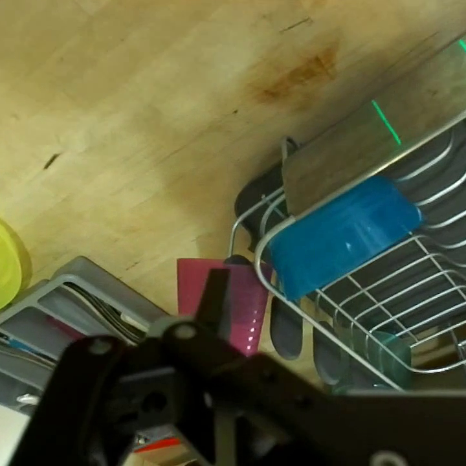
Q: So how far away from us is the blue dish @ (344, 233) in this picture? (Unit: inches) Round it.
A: Approximately 12 in.
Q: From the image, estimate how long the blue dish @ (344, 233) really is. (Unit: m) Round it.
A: Approximately 0.10 m.
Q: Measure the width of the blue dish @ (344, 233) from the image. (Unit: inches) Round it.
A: Approximately 2 in.
